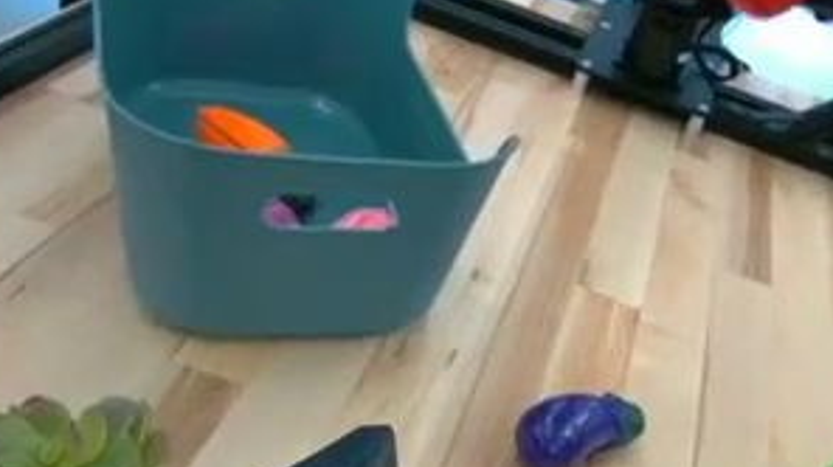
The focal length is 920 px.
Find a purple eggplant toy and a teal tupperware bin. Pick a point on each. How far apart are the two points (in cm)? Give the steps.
Purple eggplant toy: at (578, 423), depth ~ 43.6 cm
Teal tupperware bin: at (277, 52), depth ~ 61.0 cm
Difference in the image plane ~ 29.9 cm
Depth difference = 61.0 - 43.6 = 17.4 cm
Total distance = sqrt(difference in the image plane**2 + depth difference**2) = sqrt(29.9**2 + 17.4**2) = 34.6 cm
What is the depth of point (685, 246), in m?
0.65
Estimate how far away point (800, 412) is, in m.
0.54
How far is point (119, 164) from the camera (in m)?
0.38
